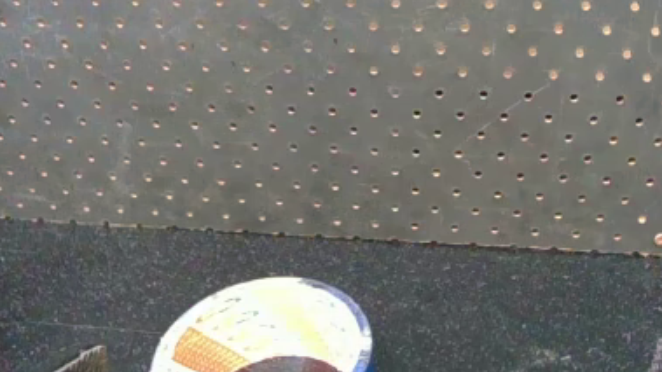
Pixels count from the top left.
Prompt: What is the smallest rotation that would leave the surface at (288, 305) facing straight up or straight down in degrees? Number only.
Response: 88

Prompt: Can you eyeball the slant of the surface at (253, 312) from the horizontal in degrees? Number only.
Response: 88

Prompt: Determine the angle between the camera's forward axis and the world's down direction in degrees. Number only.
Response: 58

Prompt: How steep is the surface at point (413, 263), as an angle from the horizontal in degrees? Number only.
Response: 0

